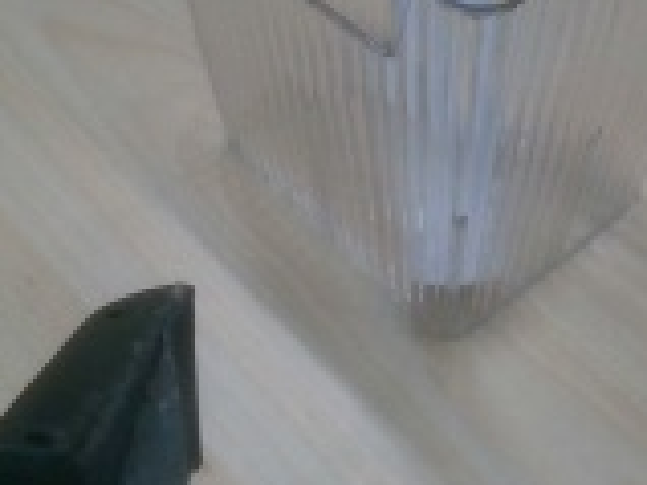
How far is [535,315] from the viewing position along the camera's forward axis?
0.23m

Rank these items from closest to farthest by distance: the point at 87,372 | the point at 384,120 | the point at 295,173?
the point at 87,372 → the point at 384,120 → the point at 295,173

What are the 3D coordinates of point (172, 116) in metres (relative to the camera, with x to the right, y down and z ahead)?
(-0.046, -0.039, 0.281)

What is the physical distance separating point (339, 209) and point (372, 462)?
64mm

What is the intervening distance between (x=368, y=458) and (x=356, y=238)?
5.7 cm

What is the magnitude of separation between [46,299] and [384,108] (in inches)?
4.50

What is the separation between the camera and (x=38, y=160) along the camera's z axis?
0.27 meters

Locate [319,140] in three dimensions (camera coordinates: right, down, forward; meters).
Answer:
(-0.001, -0.024, 0.211)

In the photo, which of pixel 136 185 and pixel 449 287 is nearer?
pixel 449 287

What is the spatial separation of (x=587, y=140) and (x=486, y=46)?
61mm

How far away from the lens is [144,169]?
267 millimetres

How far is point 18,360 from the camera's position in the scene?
228 millimetres

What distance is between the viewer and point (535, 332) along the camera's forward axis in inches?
8.89

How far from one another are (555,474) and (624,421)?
0.02m

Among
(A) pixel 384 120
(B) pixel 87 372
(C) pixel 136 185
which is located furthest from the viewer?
(C) pixel 136 185

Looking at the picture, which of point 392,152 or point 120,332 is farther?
point 392,152

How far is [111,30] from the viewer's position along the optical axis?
308 millimetres

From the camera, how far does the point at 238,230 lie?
0.824 ft

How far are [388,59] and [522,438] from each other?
0.322 ft

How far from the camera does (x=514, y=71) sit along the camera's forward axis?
15.2 centimetres

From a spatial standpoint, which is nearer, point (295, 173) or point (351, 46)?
point (351, 46)

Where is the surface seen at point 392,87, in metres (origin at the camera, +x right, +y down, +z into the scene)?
(0.013, -0.029, 0.169)

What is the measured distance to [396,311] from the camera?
0.23m
